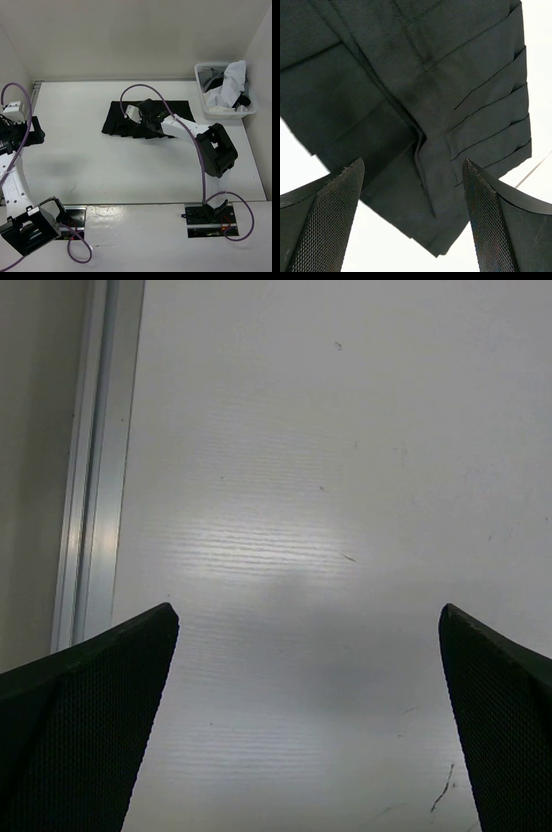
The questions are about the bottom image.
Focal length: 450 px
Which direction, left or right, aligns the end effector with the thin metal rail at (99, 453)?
Left
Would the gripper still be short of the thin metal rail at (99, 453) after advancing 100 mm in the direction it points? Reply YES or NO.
YES
